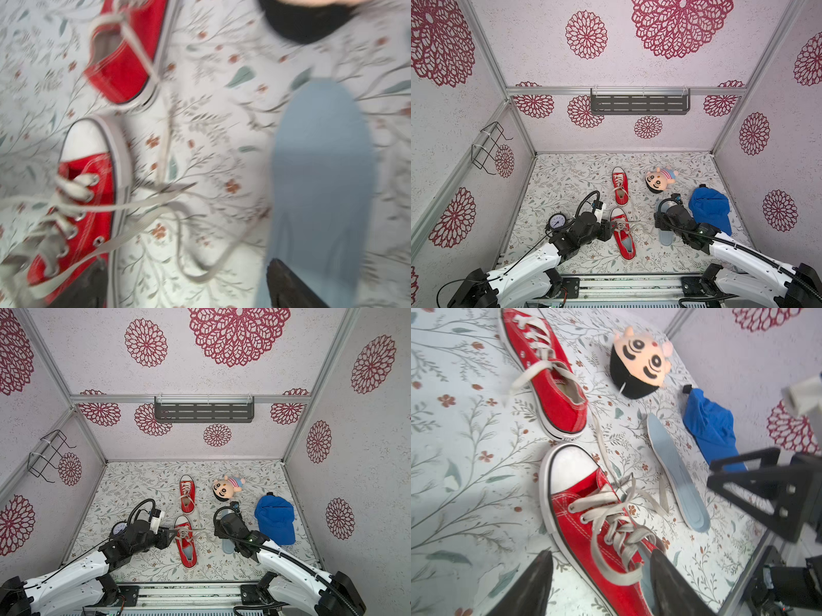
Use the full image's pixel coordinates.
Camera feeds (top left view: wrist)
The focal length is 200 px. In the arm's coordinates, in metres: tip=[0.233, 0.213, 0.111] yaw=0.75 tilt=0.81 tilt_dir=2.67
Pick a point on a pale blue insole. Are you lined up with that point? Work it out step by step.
Pale blue insole: pixel (323, 169)
Spot straight below the gripper: (224, 247)
Error right in the image ≈ 0.091 m
Error up in the image ≈ 0.065 m
Image right, in the arm's axes = (cos(yaw), sin(yaw)) = (cos(0.75), sin(0.75)) = (0.732, 0.682)
Image up, in the arm's axes = (-sin(yaw), cos(yaw)) = (-0.682, 0.732)
Move = error right · image right + error up · image up = 0.091 · (0.732, 0.682) + 0.065 · (-0.682, 0.732) = (0.022, 0.110) m
Goal = tip + move = (0.233, 0.213) + (0.022, 0.110) = (0.255, 0.323) m
Distance to move = √(0.022² + 0.110²) = 0.112 m
Lined up (within 0.02 m)? 0.112 ≥ 0.02, so no
